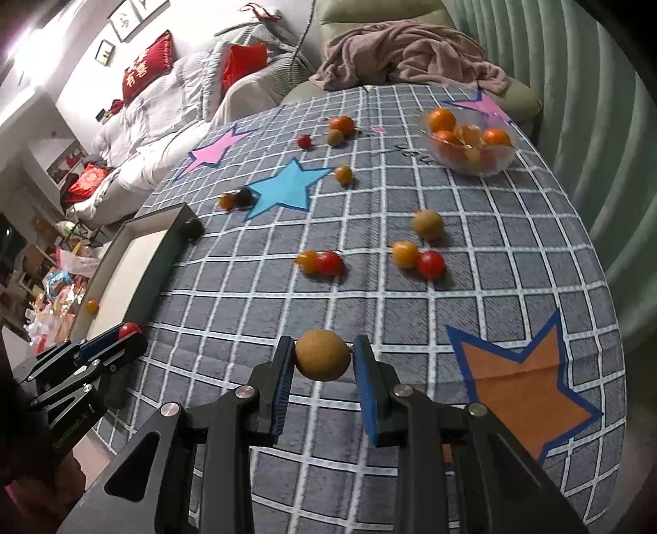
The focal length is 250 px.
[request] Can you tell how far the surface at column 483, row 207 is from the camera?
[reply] roughly 20.8 centimetres
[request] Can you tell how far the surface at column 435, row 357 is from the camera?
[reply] roughly 15.4 centimetres
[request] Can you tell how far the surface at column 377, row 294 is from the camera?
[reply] roughly 19.2 centimetres
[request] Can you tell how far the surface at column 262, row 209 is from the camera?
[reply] roughly 29.4 centimetres
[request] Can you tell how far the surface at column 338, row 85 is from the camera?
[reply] roughly 68.8 centimetres
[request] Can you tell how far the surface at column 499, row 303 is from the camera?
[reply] roughly 15.8 centimetres
